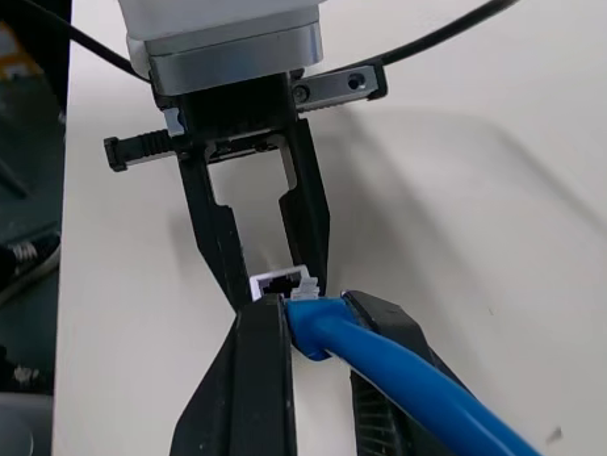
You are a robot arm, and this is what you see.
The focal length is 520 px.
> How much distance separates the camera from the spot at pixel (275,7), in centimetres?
11.7 cm
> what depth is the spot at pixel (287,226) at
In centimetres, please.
20.4 cm
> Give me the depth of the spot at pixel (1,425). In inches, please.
12.5 in
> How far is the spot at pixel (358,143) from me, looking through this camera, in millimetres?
270 mm
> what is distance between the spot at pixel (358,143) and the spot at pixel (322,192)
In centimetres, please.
8.5 cm
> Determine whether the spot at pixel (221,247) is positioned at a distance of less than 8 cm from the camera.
no
